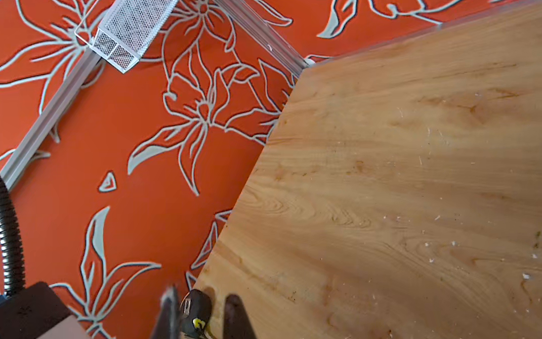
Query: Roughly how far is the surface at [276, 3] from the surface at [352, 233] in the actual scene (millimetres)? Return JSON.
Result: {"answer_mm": 497}
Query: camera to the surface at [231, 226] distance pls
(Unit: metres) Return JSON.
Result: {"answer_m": 0.74}
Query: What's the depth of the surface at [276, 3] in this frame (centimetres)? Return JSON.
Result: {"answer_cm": 75}
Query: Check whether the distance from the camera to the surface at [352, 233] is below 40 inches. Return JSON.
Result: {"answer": true}
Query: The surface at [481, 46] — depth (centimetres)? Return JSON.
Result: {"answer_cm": 52}
